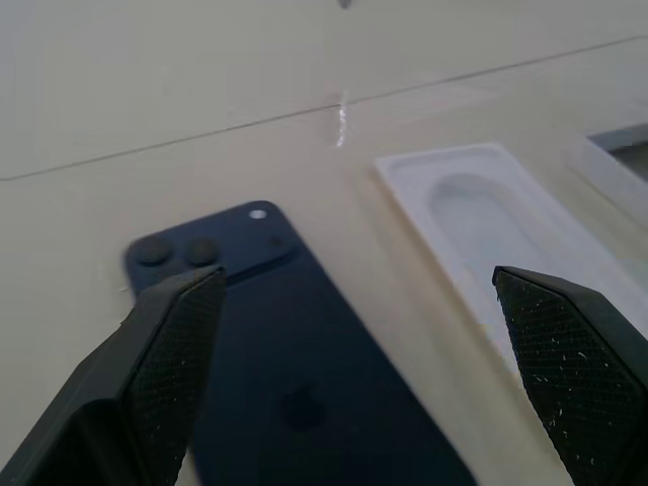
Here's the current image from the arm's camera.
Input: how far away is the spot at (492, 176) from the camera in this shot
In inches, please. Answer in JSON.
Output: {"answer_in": 9.8}
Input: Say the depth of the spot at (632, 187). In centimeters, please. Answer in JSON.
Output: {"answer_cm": 23.9}
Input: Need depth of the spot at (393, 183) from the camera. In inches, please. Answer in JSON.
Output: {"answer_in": 9.5}
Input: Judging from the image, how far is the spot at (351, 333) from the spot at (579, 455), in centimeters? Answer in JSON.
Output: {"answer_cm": 10.1}
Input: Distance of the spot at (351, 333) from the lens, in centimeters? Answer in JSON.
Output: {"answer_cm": 16.4}
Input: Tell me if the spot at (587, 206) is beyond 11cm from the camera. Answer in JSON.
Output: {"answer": true}
